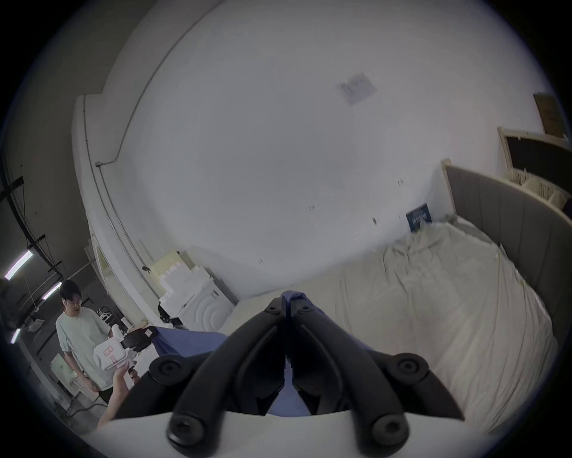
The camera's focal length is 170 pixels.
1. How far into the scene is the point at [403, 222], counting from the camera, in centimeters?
About 98.5 cm
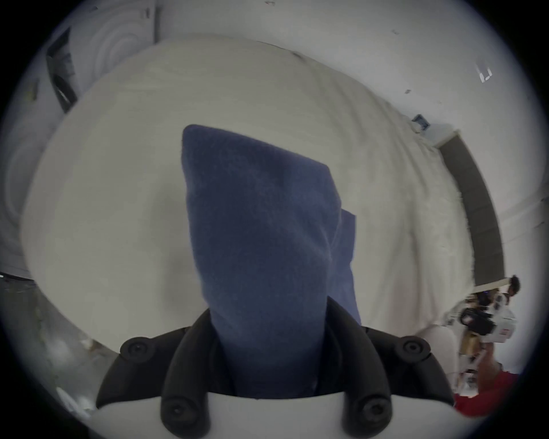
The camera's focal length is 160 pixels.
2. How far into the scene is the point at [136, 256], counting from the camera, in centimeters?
About 14.0 cm
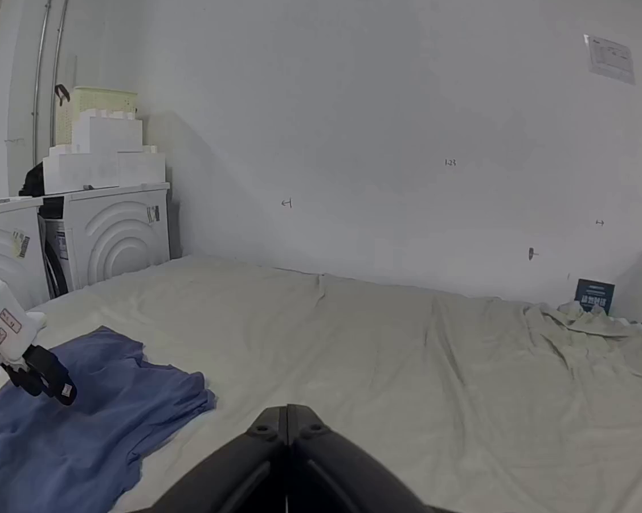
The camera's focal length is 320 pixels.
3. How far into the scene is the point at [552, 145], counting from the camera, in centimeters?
About 93.4 cm
